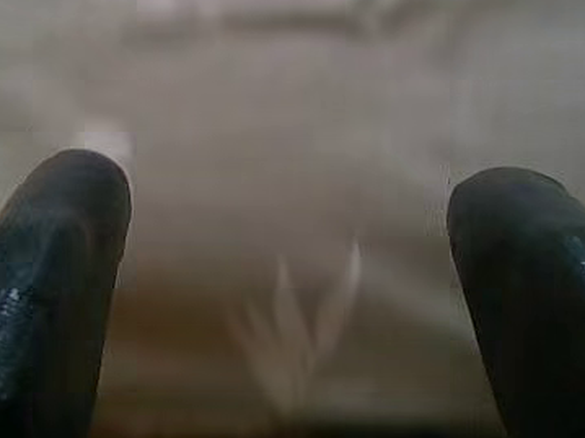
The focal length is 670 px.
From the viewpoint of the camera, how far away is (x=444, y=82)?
0.24m

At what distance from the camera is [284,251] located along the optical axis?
229mm

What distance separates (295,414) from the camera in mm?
254

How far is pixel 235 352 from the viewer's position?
0.785 ft

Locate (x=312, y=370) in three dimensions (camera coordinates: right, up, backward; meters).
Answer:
(0.006, -0.054, -0.243)

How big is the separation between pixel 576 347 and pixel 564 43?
0.21 metres

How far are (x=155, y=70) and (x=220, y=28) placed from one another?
30mm

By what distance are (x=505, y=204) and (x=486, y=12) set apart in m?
0.18

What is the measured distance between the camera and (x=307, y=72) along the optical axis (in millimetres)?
241

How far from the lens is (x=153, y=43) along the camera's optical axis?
0.791ft

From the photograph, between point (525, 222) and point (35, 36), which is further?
point (35, 36)

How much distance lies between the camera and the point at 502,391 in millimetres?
92

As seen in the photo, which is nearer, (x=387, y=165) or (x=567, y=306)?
(x=567, y=306)

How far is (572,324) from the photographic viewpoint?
0.07m

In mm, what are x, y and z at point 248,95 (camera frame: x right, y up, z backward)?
(-17, 45, -237)

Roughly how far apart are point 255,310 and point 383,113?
0.08 metres

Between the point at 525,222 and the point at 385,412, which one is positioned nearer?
the point at 525,222

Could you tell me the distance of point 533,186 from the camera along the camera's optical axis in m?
0.09

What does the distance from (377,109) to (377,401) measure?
107 mm

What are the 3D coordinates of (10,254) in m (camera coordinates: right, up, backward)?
(-0.030, -0.004, -0.067)

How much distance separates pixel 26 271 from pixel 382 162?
18.0cm
